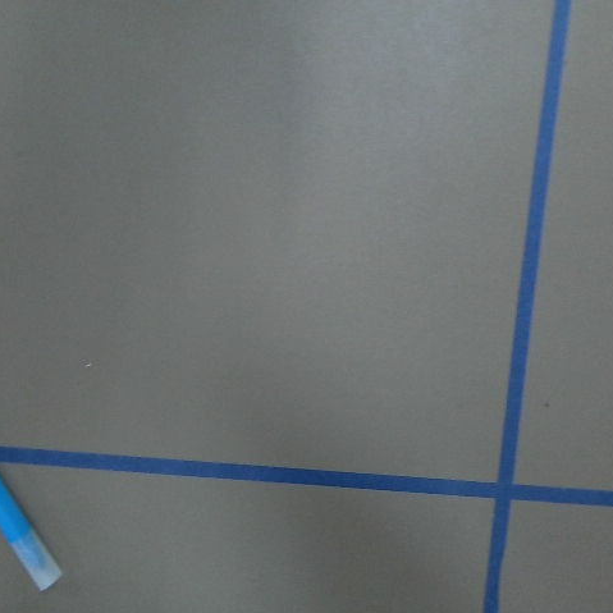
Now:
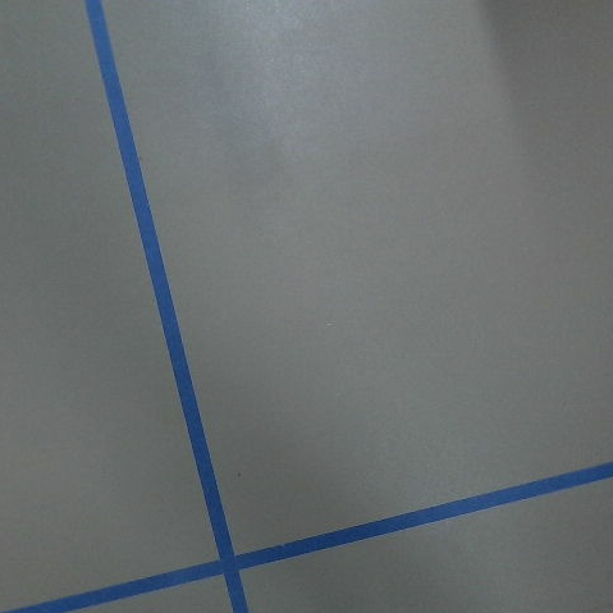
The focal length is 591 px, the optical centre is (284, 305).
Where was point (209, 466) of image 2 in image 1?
[519, 387]
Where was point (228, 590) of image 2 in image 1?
[494, 515]
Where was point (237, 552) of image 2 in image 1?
[515, 481]
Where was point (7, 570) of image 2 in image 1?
[285, 423]
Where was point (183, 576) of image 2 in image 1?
[455, 487]
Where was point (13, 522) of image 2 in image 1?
[309, 378]
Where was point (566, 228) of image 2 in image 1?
out of view
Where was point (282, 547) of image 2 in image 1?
[561, 490]
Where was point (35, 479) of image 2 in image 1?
[346, 342]
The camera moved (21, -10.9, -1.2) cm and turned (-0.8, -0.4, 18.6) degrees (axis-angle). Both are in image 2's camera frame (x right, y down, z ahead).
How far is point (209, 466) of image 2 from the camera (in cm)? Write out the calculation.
Same point in image 1: (519, 387)
Lens distortion: small
Without the rotation = (519, 387) rotated by (0.8, 0.4, -18.6) degrees = (536, 299)
Parallax in x = 536 - 209 = 327 px
Pixels from centre = 536 - 284 = 252 px
Depth = (focal length × move right - pixels from centre × move ahead) / parallax = (591 × 21 - 252 × (-1.2)) / 327 = (12411 - (-302.4)) / 327 = 12713.4 / 327 = 38.9 cm
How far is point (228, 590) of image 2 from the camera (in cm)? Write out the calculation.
Same point in image 1: (494, 515)
Lens distortion: small
Without the rotation = (494, 515) rotated by (0.8, 0.4, -18.6) degrees = (552, 428)
Parallax in x = 552 - 228 = 324 px
Pixels from centre = 552 - 284 = 268 px
Depth = (focal length × move right - pixels from centre × move ahead) / parallax = (591 × 21 - 268 × (-1.2)) / 324 = (12411 - (-321.6)) / 324 = 12732.6 / 324 = 39.3 cm
